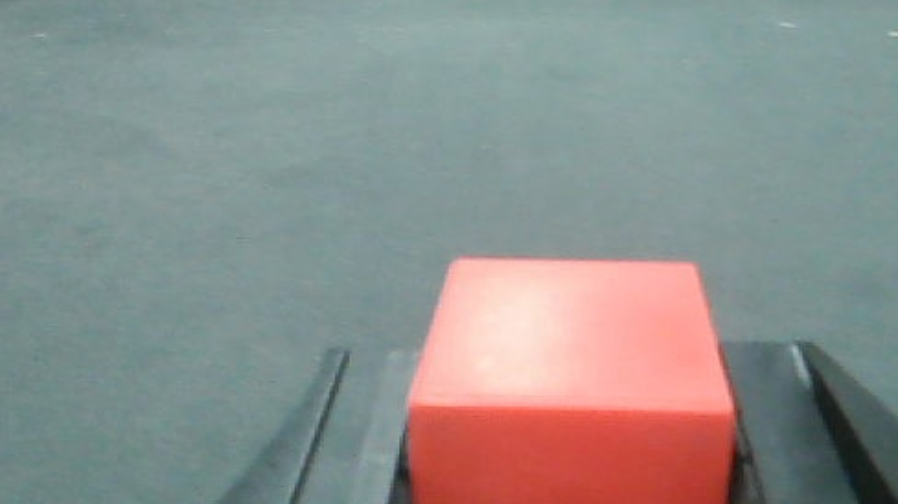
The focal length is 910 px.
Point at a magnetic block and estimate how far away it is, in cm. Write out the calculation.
Location: (571, 484)
Edges: (407, 444), (736, 444)
Apparent size = 736 - 407 = 329 px
Physical size ≈ 3.3 cm
Depth = focal length · physical size / apparent size = 910 · 3.3 / 329 = 9.1 cm
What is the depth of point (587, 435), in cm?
9.3
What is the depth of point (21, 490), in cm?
36.7
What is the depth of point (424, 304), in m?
0.47
